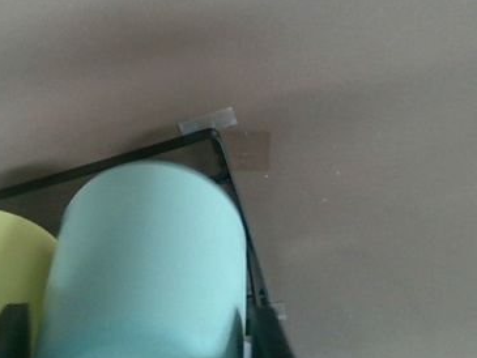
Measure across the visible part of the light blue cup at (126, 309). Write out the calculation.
True size ≈ 5.8 cm
Edge pixels: (44, 307), (243, 313)
Size in the image = √((243 − 44)² + (313 − 307)²) = 199 px
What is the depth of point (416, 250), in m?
0.294
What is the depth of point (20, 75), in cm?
26.2
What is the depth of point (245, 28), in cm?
25.2
